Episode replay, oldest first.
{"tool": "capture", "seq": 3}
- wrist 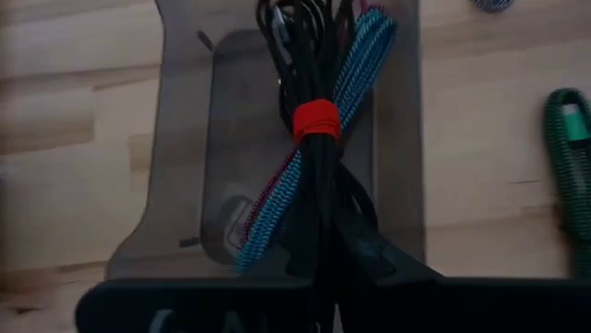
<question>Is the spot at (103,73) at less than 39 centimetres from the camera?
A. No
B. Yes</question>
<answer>B. Yes</answer>
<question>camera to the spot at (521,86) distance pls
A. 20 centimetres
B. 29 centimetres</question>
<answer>A. 20 centimetres</answer>
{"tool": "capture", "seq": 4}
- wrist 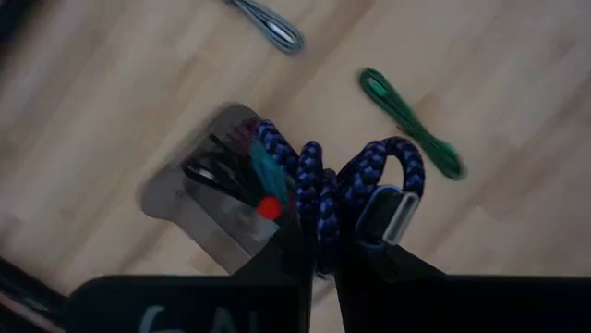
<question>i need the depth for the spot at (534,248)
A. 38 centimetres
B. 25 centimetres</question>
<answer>A. 38 centimetres</answer>
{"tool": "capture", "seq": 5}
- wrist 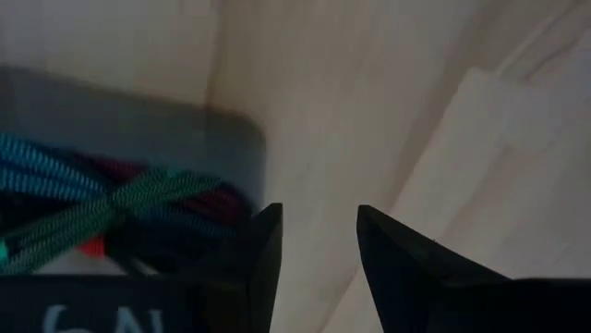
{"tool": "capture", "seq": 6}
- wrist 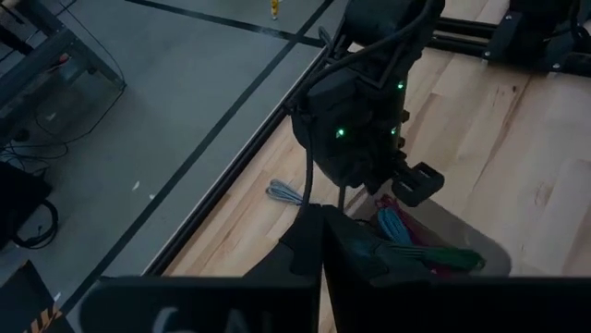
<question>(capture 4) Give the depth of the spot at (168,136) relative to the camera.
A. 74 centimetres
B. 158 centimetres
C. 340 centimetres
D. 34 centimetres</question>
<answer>D. 34 centimetres</answer>
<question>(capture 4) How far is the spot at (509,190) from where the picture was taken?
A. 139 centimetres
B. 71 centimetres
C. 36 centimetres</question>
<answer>C. 36 centimetres</answer>
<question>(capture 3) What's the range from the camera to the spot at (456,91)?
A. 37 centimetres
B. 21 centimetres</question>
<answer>B. 21 centimetres</answer>
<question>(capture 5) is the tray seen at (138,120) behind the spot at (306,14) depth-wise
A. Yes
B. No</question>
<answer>A. Yes</answer>
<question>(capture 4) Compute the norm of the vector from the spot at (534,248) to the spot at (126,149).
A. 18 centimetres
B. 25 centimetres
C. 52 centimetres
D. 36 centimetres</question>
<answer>C. 52 centimetres</answer>
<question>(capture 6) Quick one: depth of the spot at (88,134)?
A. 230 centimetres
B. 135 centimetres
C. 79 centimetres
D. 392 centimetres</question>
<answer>A. 230 centimetres</answer>
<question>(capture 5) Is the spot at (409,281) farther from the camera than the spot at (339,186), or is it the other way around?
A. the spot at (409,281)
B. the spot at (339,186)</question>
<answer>B. the spot at (339,186)</answer>
